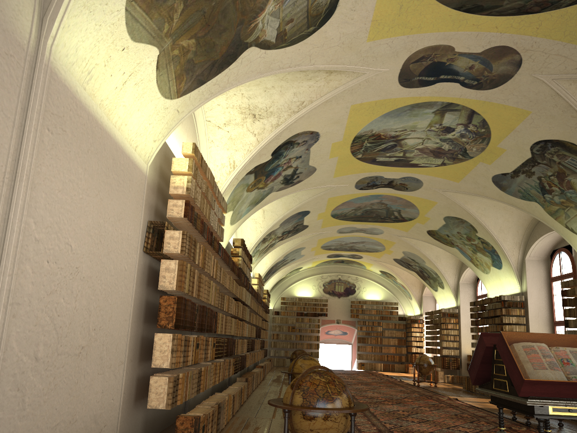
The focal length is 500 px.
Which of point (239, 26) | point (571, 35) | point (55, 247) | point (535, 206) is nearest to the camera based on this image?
point (55, 247)

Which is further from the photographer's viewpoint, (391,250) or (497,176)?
(391,250)

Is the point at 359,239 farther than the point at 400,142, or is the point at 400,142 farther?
the point at 359,239

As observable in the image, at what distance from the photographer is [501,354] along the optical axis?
629cm

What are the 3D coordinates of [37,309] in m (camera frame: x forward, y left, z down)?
(4.43, 2.23, 0.74)

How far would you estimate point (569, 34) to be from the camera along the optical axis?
9.02 meters

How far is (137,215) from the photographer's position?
7.09 metres

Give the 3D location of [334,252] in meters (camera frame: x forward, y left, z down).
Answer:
(32.13, -2.95, 1.66)

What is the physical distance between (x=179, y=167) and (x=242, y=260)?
8.08 metres

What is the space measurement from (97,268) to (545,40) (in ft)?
28.8

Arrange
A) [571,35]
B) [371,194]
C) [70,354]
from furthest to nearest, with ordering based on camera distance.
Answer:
[371,194]
[571,35]
[70,354]

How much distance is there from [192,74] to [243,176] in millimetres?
5297

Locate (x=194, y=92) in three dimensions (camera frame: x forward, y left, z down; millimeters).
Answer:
(7671, 1440, -2052)

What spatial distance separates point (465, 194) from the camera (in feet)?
58.4

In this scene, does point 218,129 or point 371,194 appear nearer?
point 218,129

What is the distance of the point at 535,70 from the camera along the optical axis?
10.2 metres

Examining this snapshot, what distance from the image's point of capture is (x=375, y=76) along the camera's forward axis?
10.6m

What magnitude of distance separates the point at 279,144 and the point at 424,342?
25.6 meters

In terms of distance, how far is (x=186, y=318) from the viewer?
25.9 feet

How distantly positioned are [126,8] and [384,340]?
32.9 m

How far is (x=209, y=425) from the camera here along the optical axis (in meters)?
8.04

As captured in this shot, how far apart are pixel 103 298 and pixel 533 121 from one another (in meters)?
10.6

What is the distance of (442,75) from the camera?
10846mm
